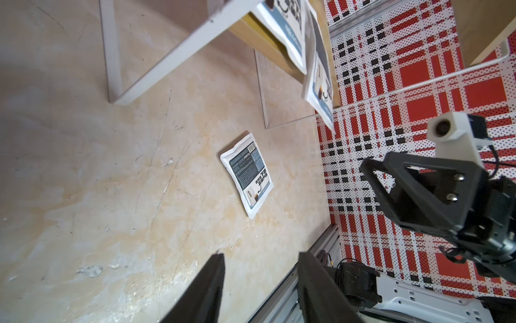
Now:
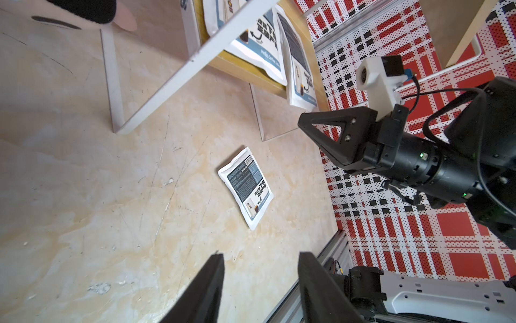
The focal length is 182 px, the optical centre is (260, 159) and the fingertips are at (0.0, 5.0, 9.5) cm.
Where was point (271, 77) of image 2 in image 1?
[291, 59]
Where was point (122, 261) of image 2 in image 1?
[115, 243]
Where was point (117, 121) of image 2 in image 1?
[114, 90]
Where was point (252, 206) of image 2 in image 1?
[252, 195]
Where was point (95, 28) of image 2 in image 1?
out of view
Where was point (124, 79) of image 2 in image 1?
[123, 43]
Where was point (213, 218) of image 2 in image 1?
[212, 203]
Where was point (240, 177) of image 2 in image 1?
[242, 163]
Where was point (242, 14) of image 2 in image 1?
out of view
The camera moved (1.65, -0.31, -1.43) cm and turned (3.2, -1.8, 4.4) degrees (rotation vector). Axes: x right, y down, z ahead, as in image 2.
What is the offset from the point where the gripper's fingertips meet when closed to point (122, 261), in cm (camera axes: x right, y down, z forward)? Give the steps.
Same point in image 1: (115, 243)
Lens distortion: small
Without the rotation = (115, 243) rotated by (-3.2, 1.8, -4.4) degrees = (127, 264)
Shift in x = 127 − 122 = 5 px, too small to triangulate
Depth by eye ≈ 18.5 cm
Right of the camera ≈ -14.2 cm
Down from the camera ≈ 9.7 cm
Offset = (right, down, depth) − fingertips = (-14.2, 9.7, 18.5) − (0.0, 5.0, 9.5) = (-14.2, 4.7, 9.0) cm
Between the fingers? no
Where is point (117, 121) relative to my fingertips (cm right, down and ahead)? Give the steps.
Same point in image 1: (114, 90)
Lens distortion: small
Without the rotation = (114, 90) rotated by (-3.2, 1.8, -4.4) degrees = (121, 114)
Shift in y = 114 − 121 = -7 px, too small to triangulate
Depth by eye ≈ 20.9 cm
Right of the camera ≈ -16.6 cm
Down from the camera ≈ -4.1 cm
Offset = (right, down, depth) − fingertips = (-16.6, -4.1, 20.9) − (0.0, 5.0, 9.5) = (-16.6, -9.1, 11.4) cm
Between the fingers? no
